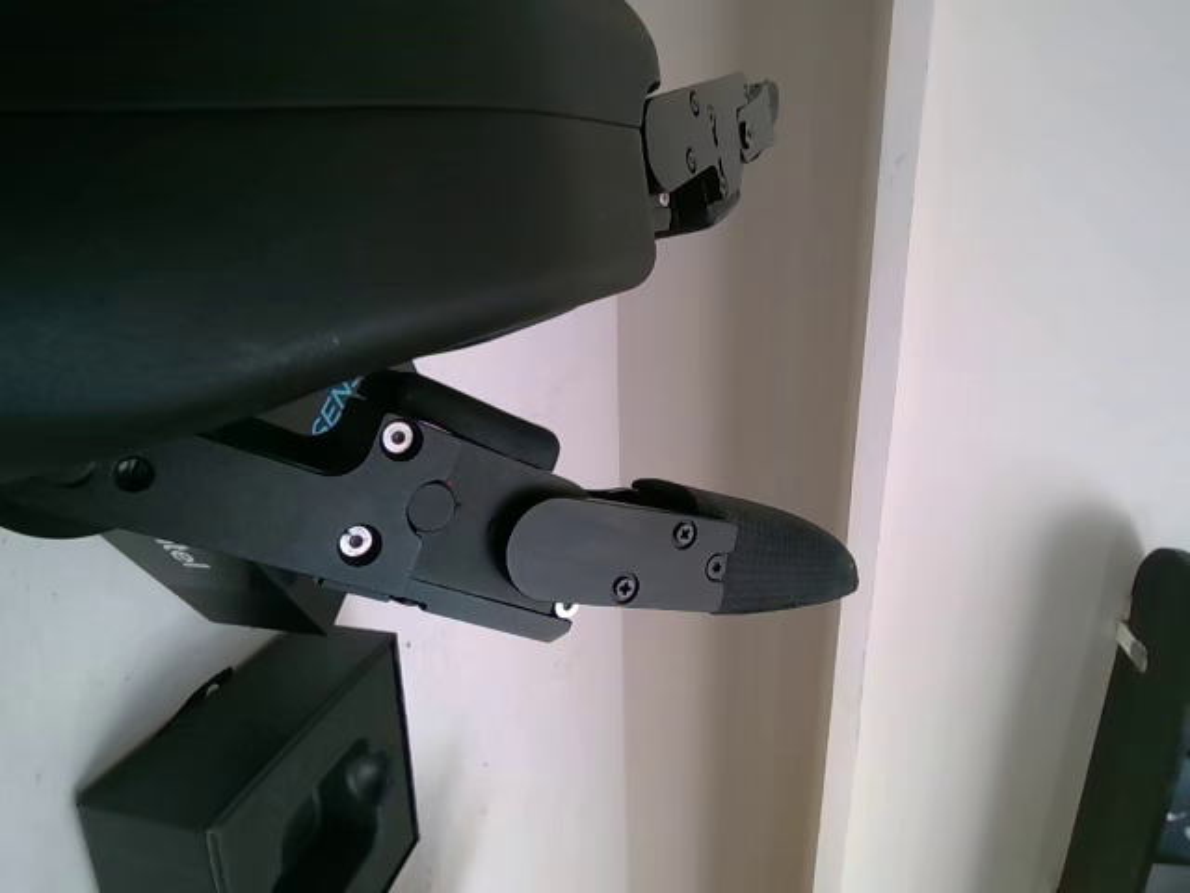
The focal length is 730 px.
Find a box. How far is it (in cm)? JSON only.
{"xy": [281, 791], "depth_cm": 12.6}
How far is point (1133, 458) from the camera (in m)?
0.422
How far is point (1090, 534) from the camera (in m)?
0.435
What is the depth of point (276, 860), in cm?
12.5
